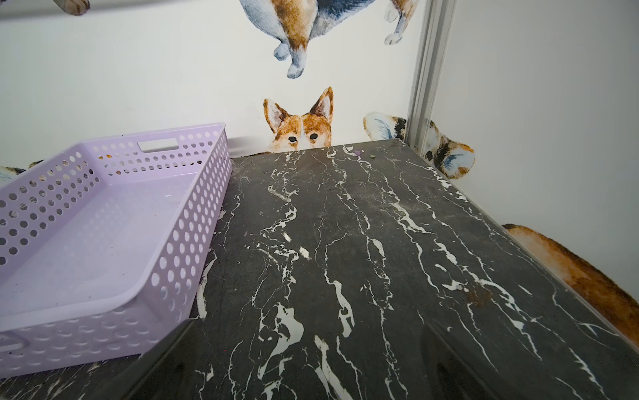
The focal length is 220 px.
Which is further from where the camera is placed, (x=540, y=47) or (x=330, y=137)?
(x=330, y=137)

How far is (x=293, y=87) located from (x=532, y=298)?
1.469 ft

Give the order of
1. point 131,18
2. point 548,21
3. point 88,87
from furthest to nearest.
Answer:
point 88,87 > point 131,18 > point 548,21

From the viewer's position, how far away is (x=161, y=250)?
6.57 inches

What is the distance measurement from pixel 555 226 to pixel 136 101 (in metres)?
0.686

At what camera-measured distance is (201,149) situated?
414mm

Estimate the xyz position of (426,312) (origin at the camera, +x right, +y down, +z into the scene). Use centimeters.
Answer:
(10.4, 9.0, 19.7)

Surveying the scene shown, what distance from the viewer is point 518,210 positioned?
12.10 inches

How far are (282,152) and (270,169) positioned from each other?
6.9 centimetres

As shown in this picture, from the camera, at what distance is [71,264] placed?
27.8cm

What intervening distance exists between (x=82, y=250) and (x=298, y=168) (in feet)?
1.077

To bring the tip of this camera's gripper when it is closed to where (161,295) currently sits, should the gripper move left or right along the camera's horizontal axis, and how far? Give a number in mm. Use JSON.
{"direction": "left", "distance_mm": 110}

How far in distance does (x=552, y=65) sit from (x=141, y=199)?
59.5cm

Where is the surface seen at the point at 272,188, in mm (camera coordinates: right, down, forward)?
(-63, -22, 373)

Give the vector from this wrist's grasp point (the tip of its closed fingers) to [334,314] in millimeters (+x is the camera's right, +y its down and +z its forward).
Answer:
(22, 43, 107)

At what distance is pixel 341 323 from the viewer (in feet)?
0.645

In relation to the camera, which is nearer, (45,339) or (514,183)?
(45,339)

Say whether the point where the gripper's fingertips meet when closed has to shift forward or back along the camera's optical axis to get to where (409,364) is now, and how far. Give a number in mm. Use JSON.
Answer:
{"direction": "forward", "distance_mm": 73}

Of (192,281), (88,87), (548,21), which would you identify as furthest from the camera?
(88,87)

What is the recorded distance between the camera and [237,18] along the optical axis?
1.254 feet

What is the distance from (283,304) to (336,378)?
7.3 centimetres

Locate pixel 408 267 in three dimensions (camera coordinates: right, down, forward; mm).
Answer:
(104, 63, 234)

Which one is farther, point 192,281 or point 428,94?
point 428,94

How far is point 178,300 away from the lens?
7.48 inches

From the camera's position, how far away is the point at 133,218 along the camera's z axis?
33.9 centimetres

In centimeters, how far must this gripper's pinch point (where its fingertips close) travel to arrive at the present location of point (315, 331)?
11.1

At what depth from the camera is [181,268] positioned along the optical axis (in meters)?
0.198
